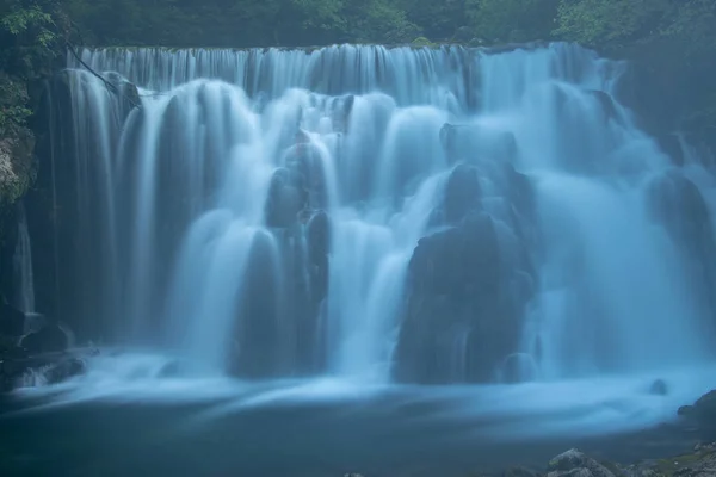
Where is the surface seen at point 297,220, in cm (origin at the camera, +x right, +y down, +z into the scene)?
(-135, -42, 2031)

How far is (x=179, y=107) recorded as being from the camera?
2175cm

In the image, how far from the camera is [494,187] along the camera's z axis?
20.7 meters

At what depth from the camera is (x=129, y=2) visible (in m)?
26.2

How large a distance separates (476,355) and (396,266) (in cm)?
266

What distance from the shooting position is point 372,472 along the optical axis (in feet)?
43.9

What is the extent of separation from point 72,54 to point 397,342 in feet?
35.7

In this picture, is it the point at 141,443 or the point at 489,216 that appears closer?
the point at 141,443

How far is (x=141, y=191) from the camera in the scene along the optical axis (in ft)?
69.4

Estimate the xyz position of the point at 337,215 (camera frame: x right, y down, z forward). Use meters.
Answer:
(-0.48, -0.54, 20.98)

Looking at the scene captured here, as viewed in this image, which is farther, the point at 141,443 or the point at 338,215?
the point at 338,215

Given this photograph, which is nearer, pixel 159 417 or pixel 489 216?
pixel 159 417

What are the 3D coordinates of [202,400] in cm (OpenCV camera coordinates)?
(-297, 309, 1728)

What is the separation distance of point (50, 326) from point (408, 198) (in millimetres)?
8622

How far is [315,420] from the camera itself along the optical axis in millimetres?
15914

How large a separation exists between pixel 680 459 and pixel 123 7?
1984 centimetres

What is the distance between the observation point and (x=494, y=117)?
23938 millimetres

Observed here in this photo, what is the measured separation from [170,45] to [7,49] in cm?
680

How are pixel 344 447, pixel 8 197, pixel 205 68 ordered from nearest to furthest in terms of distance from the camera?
pixel 344 447 → pixel 8 197 → pixel 205 68

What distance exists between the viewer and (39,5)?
69.7 ft

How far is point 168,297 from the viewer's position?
802 inches

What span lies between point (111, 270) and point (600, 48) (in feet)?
48.3

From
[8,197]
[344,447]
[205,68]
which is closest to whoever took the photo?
[344,447]
